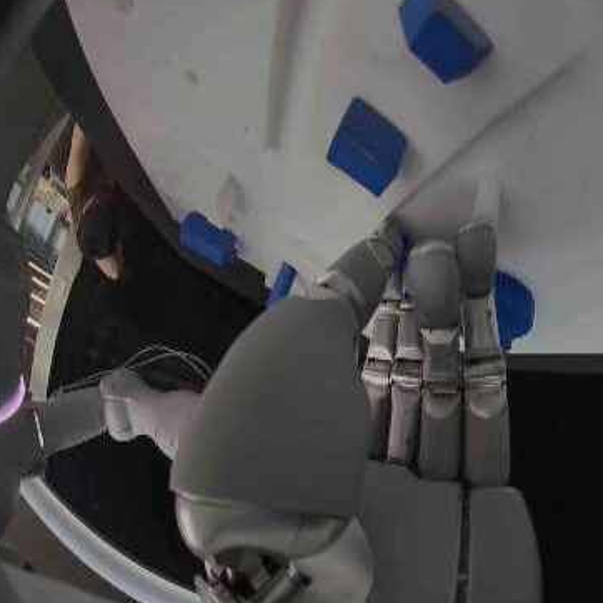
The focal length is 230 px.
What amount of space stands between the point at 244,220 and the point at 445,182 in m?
0.172

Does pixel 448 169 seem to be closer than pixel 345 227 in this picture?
Yes

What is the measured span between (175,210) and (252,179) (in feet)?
0.625

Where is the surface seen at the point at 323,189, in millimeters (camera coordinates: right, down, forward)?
(11, -48, 116)

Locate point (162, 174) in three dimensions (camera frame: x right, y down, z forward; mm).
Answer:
(-118, -86, 164)

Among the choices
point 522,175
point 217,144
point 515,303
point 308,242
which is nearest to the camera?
point 522,175

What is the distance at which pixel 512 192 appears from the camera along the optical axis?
0.057 meters

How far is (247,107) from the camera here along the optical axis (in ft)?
0.287

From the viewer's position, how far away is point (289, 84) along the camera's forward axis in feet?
0.256

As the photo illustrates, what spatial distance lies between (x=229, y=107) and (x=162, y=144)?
85mm

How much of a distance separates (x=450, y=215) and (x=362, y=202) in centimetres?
4.3

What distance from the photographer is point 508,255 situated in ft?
0.252

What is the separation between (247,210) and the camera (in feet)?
0.607

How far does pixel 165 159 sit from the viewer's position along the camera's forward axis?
150mm

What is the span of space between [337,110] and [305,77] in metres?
0.017

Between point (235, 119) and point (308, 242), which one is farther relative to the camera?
point (308, 242)

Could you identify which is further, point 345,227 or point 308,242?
point 308,242

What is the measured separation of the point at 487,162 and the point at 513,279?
6.0 centimetres

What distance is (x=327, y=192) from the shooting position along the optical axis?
0.117 m

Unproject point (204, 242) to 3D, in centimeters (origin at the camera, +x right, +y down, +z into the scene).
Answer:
(-10.5, -5.1, 23.3)

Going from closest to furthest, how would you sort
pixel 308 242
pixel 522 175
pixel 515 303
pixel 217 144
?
pixel 522 175 < pixel 515 303 < pixel 217 144 < pixel 308 242

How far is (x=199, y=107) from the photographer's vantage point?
9.9 centimetres

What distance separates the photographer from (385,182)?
0.063 meters
